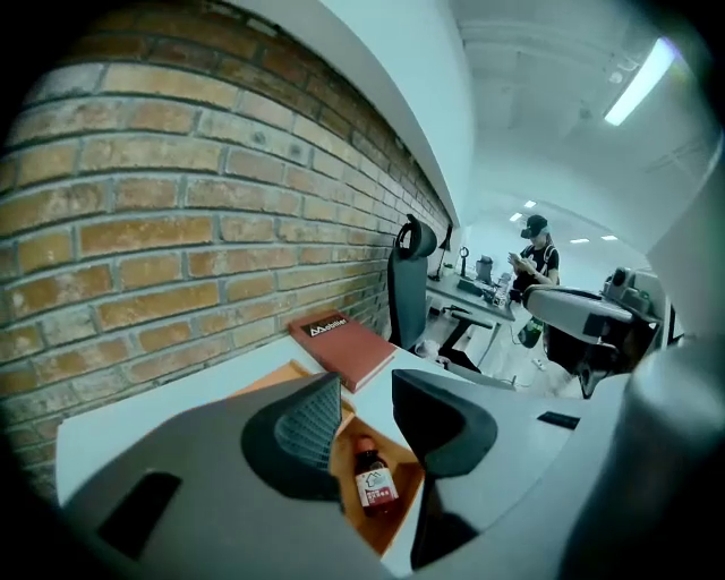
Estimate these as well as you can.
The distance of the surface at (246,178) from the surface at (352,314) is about five hundred ninety millimetres.
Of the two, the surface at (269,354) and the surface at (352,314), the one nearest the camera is the surface at (269,354).
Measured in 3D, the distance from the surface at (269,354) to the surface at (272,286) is one hundred sixty-three millimetres.
